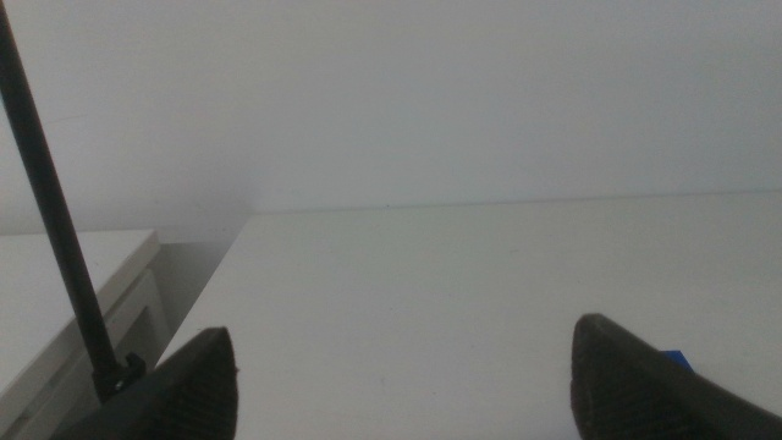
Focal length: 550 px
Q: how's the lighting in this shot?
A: dim and a bit hazy
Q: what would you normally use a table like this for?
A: it's for putting things on or working at.
Q: How far away from the fingertips is the thin black rod near (x=50, y=209)? Roughly is fine.
A: Around 40 centimeters.
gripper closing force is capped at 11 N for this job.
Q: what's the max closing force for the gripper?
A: 11 N
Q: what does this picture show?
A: a mostly bare white table against a pale wall, with a black rod on the left, two dark gripper fingers at the bottom and a bit of something blue behind the right one.
